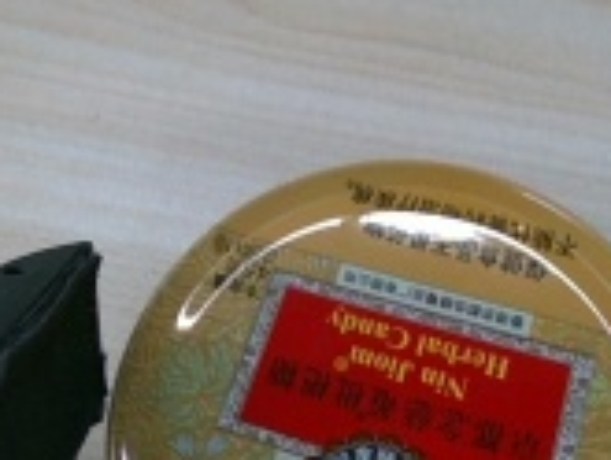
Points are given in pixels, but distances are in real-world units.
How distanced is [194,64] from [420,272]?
6.9 cm

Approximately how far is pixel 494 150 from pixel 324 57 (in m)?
0.04

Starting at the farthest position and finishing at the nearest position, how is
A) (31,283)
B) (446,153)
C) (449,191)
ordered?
(446,153) → (449,191) → (31,283)

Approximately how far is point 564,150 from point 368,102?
35 mm

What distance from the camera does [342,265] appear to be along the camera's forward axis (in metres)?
0.10

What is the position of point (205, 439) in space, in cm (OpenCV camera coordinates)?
(-1.2, 2.5, 9.5)

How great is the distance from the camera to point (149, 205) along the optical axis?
137 millimetres

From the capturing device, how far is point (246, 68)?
0.486 feet

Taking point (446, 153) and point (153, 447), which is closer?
point (153, 447)

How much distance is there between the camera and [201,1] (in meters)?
0.16

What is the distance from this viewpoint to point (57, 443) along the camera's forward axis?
0.08 m

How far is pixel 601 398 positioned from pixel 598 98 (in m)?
0.06

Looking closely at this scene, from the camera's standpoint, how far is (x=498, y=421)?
0.304 feet

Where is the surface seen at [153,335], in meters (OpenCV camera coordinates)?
(-0.019, 0.013, 0.102)

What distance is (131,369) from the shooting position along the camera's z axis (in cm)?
10.0

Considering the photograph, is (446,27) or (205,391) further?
(446,27)

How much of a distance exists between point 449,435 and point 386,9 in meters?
0.09

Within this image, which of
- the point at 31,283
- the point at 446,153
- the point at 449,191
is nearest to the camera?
the point at 31,283

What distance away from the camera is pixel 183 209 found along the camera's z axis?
0.446 ft

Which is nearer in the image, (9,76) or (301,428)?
(301,428)

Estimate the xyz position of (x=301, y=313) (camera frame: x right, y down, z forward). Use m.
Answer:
(0.000, 0.010, 0.101)

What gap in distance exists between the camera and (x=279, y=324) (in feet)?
0.33
